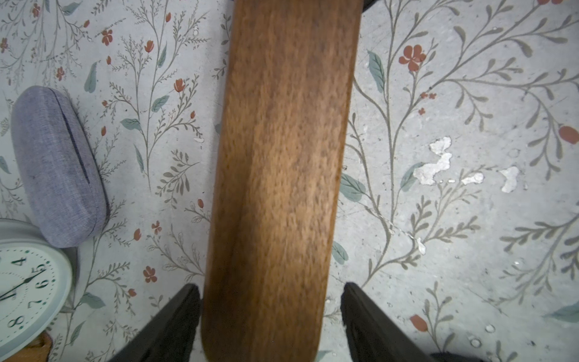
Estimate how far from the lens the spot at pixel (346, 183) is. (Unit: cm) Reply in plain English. The spot at pixel (346, 183) sits 14.2 cm from the camera.
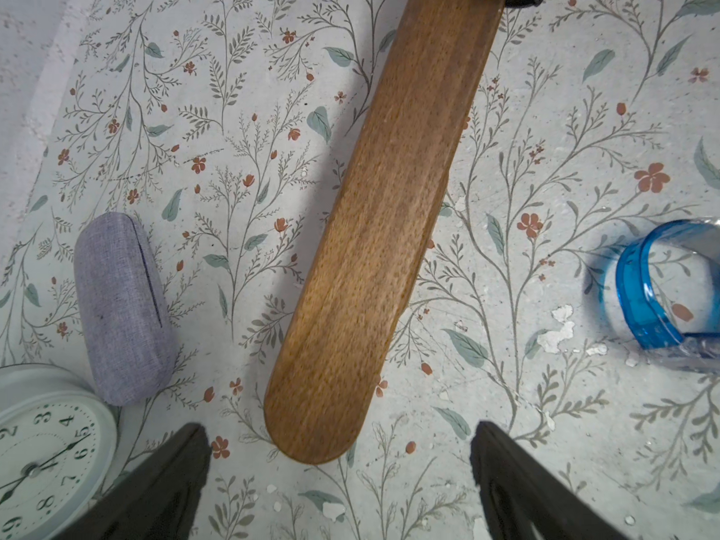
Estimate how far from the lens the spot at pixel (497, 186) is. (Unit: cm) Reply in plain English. The spot at pixel (497, 186) sits 20.8 cm from the camera.
